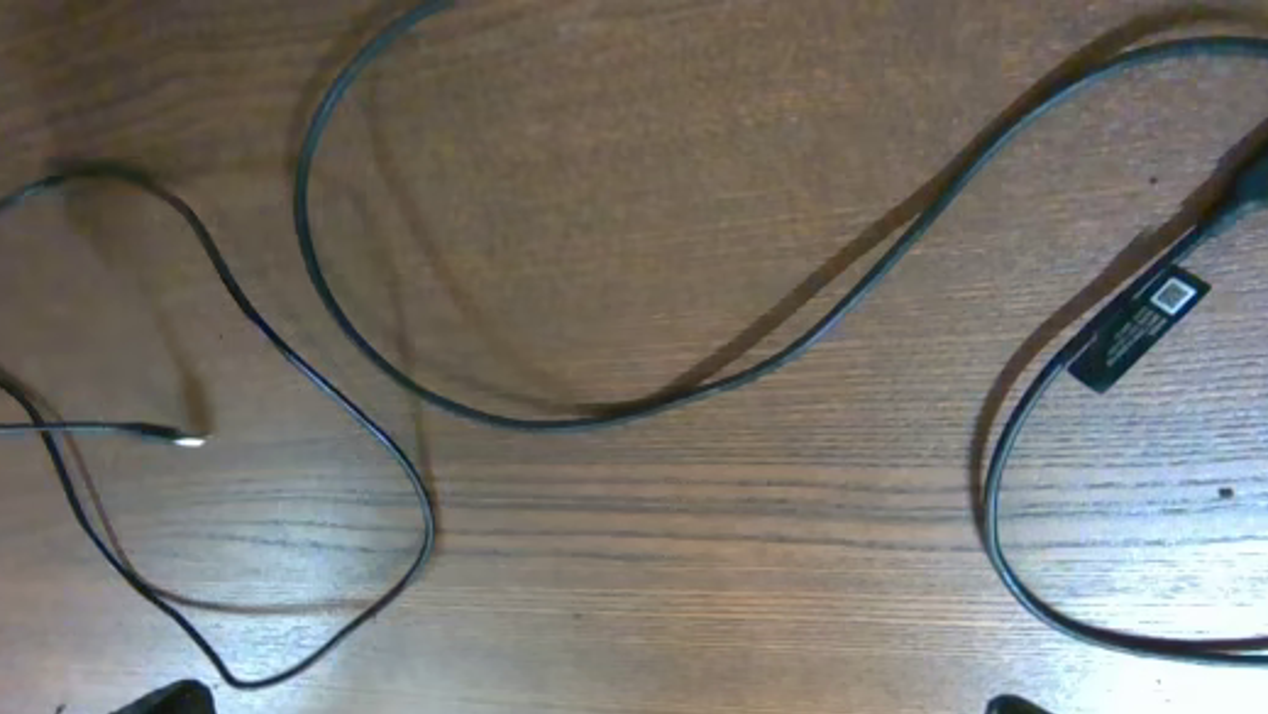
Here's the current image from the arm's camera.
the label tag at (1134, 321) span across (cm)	1.5
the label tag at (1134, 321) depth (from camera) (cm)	20.8
